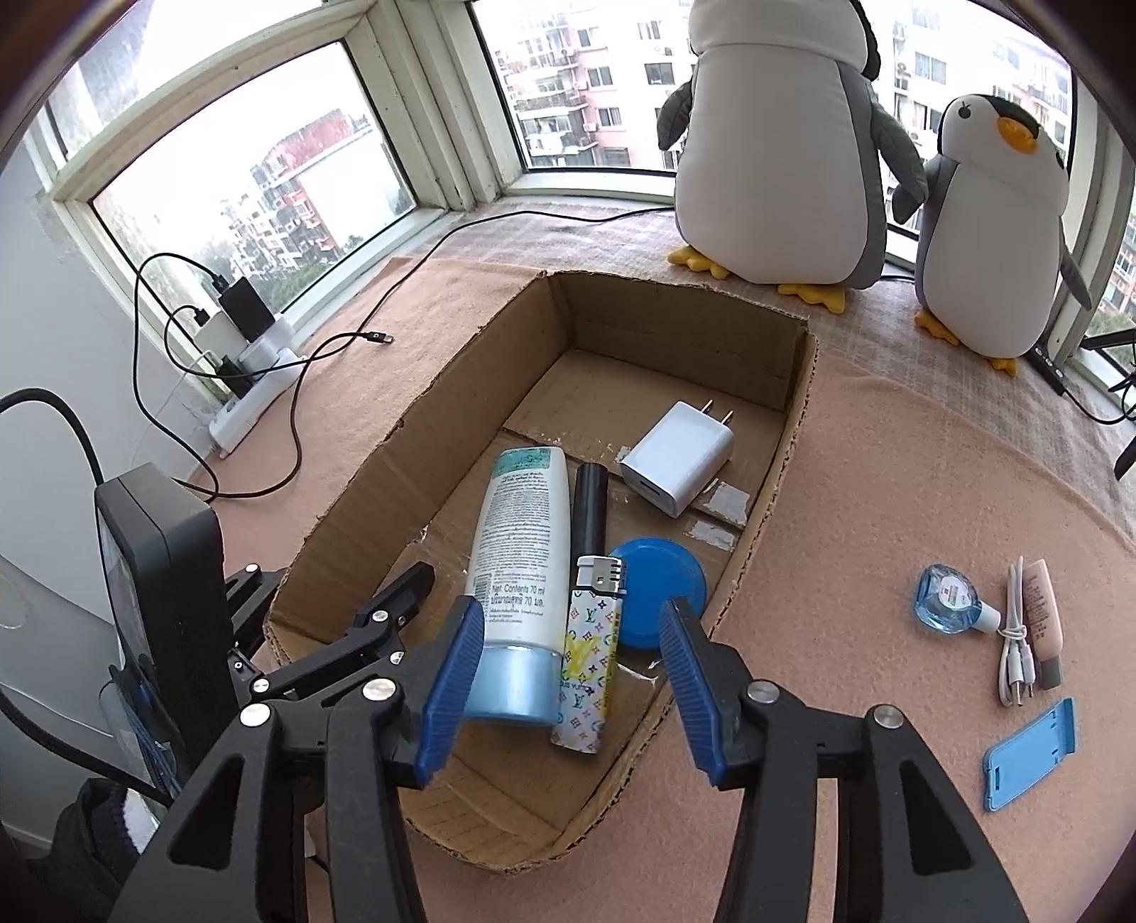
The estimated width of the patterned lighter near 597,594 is 0.8 inches.
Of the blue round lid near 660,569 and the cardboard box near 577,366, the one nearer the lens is the blue round lid.
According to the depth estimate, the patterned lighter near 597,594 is 6.9 inches from the camera.
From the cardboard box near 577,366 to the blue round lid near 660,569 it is 6.0 inches.
